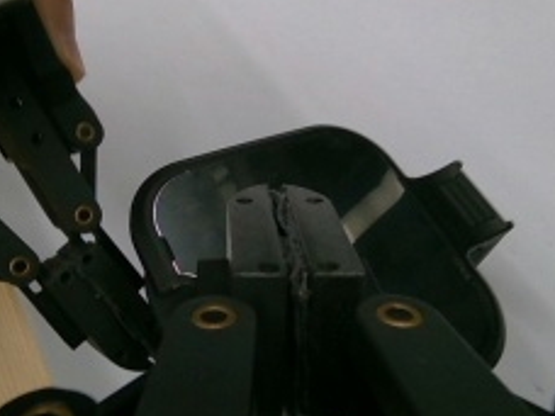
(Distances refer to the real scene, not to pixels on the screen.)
The vector from pixel (62, 383) to pixel (400, 27) has a length of 232 mm.
Measured from the camera, the closer of pixel (393, 122) and pixel (393, 203) is pixel (393, 203).
The distance separating pixel (47, 98) and pixel (393, 122) is roughly 167 mm.
Seen from the camera, of pixel (47, 98) and pixel (62, 383) the further one is pixel (62, 383).
In camera coordinates, pixel (400, 27) has a depth of 273 mm.
The camera is separated from pixel (509, 259) by 223 mm.
Pixel (449, 23) lies at roughly 272 mm from the camera.
